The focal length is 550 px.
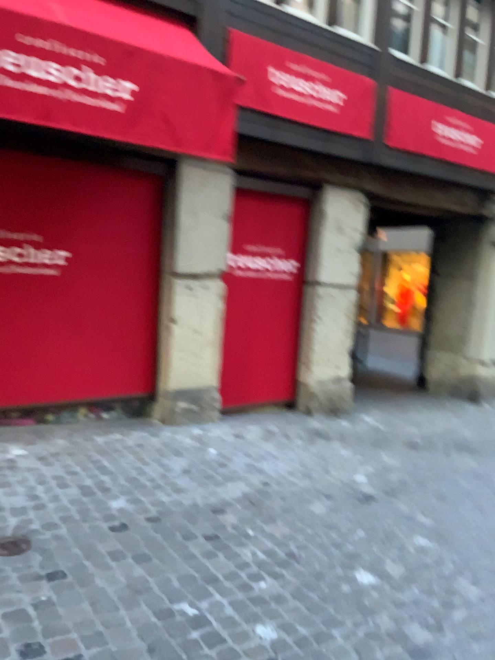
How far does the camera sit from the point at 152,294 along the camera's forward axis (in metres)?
4.61

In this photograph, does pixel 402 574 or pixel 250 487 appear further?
pixel 250 487

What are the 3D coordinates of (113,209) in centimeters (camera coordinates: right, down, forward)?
(-105, -90, 438)

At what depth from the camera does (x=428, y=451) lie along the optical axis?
4793 mm

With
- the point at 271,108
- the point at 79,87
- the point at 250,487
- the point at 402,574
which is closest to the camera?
the point at 402,574

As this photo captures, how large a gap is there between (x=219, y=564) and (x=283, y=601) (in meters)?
0.36

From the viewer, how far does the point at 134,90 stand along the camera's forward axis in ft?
10.9

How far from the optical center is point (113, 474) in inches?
135

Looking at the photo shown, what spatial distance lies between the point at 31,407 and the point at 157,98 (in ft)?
7.94

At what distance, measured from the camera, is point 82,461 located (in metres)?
3.57

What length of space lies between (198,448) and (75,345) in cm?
125

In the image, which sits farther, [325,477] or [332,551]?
[325,477]

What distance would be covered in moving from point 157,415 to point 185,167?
2045 mm

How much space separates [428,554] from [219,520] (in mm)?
1111

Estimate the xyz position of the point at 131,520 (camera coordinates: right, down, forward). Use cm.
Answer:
(-59, 102, 285)

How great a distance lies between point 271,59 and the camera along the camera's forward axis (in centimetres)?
474

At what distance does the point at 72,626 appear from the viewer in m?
2.00

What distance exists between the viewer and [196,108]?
11.9ft

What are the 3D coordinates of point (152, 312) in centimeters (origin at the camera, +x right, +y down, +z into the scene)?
(-79, -9, 462)

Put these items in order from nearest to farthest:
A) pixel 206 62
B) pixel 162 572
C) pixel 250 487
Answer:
pixel 162 572, pixel 250 487, pixel 206 62

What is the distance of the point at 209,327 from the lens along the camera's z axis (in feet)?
16.0

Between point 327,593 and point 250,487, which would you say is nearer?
point 327,593

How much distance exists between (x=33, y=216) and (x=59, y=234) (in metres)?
0.23
